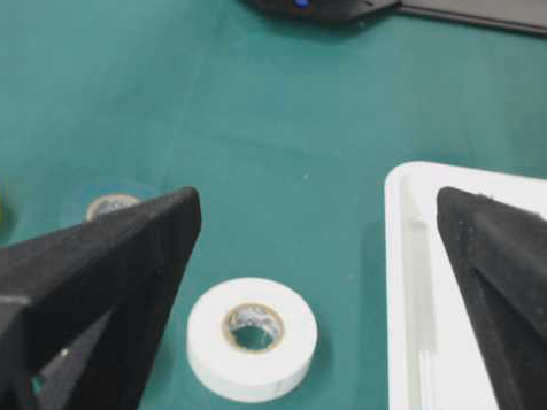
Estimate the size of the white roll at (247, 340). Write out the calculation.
True size ~ 7.3 cm
Opposite edges: (187, 340), (316, 340)
Size in the image = 316 - 187 = 129 px
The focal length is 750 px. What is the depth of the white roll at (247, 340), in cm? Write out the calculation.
Depth = focal length * true size / size in the image = 750 * 7.3 / 129 = 42.4 cm
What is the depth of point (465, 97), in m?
0.69
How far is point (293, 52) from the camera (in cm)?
69.3
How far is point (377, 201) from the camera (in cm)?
55.8
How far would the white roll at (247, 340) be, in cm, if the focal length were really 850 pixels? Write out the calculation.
Depth = focal length * true size / size in the image = 850 * 7.3 / 129 = 48.1 cm
